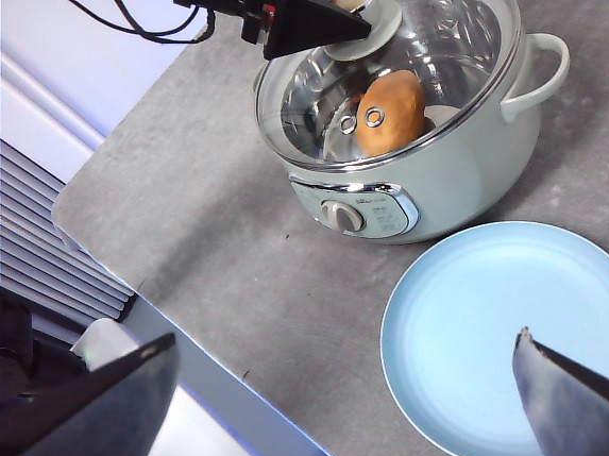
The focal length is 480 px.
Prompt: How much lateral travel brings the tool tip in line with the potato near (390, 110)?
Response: The lateral move that lines the hand up with the potato near (390, 110) is 3.8 cm to the right.

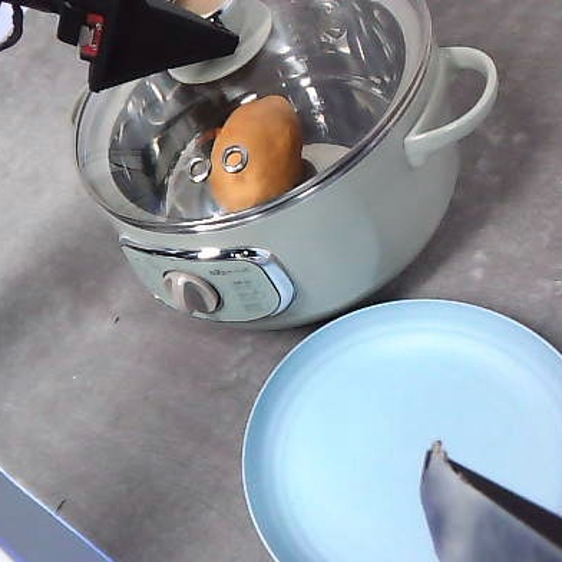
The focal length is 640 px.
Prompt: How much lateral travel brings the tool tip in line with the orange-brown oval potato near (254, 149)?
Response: The lateral move that lines the hand up with the orange-brown oval potato near (254, 149) is 3.7 cm to the right.

